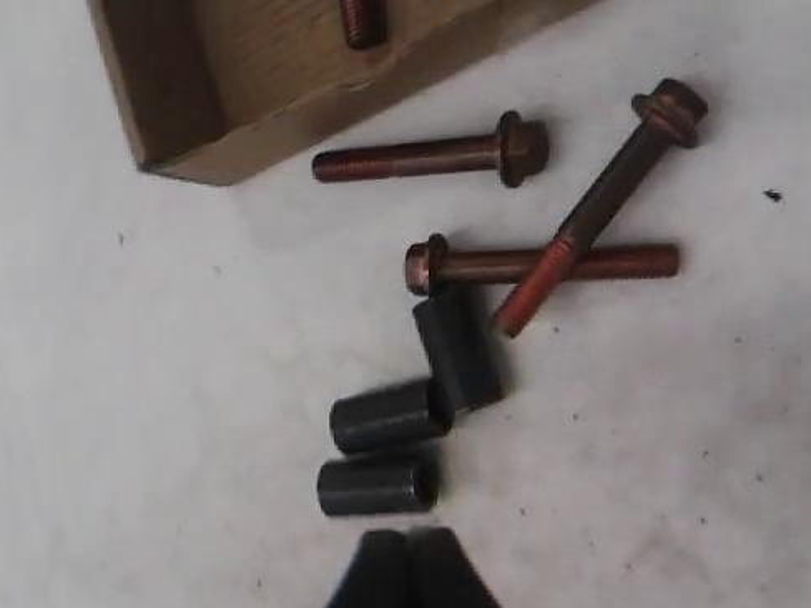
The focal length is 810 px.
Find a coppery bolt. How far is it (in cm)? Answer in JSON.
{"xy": [371, 25], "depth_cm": 24.3}
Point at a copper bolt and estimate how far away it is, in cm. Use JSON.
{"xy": [514, 150], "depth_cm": 21.8}
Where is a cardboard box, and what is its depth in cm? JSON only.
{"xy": [230, 87], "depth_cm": 27.1}
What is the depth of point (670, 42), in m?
0.214
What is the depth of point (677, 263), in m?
0.211
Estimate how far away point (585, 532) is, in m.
0.229
